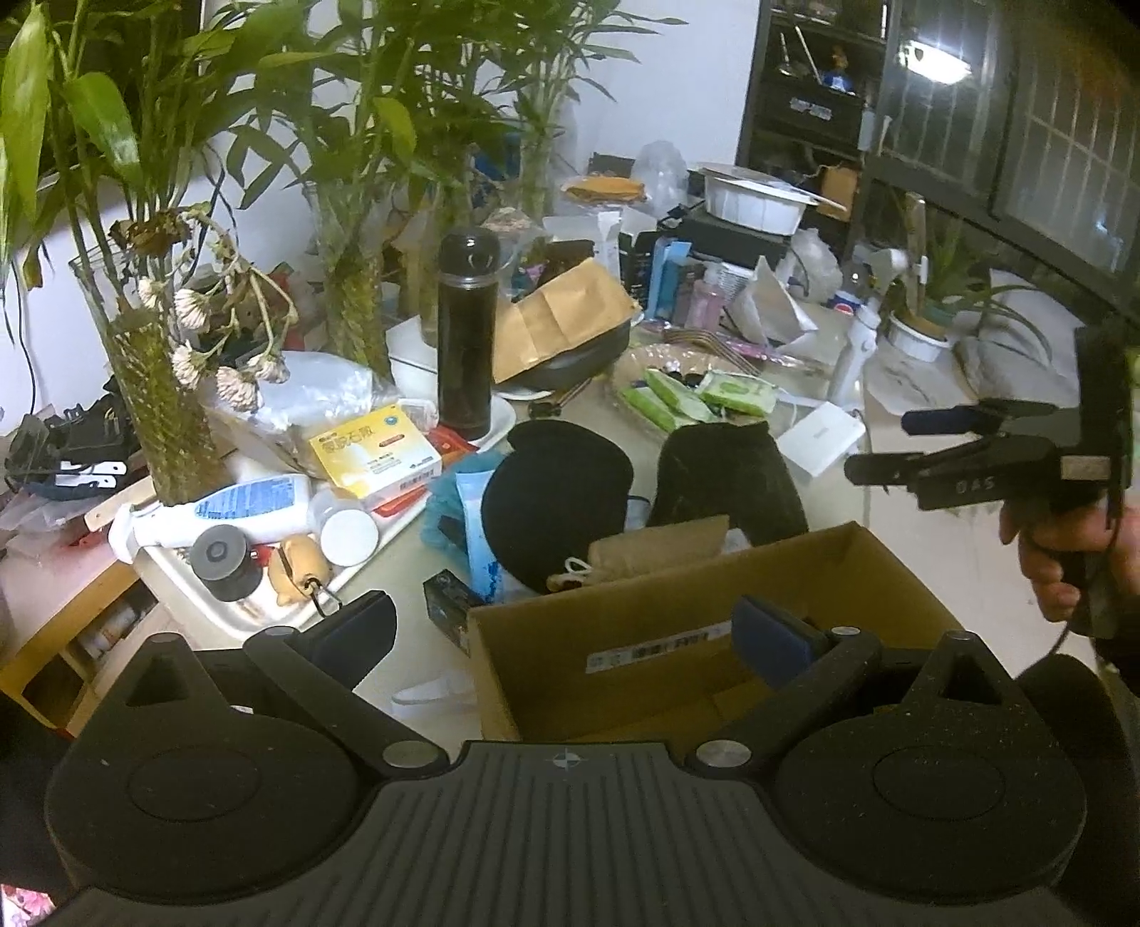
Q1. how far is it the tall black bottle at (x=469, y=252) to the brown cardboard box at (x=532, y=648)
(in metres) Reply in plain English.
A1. Taking depth into account, the tall black bottle at (x=469, y=252) and the brown cardboard box at (x=532, y=648) are 0.387 metres apart.

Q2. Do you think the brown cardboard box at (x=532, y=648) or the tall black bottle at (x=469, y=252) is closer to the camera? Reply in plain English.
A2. Comparing the brown cardboard box at (x=532, y=648) and the tall black bottle at (x=469, y=252), the smaller distance from the camera belongs to the brown cardboard box.

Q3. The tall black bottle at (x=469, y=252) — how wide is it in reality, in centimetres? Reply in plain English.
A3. The real-world width of the tall black bottle at (x=469, y=252) is close to 5.9 centimetres.

